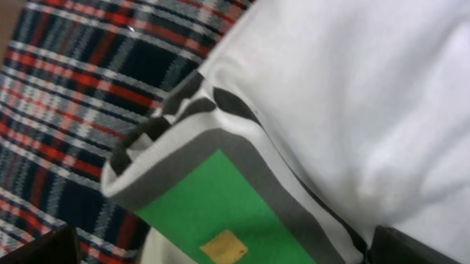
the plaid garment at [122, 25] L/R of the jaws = left
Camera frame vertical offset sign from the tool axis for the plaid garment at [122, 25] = up
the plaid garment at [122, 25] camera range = 0.153m
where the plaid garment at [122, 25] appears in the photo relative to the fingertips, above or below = above
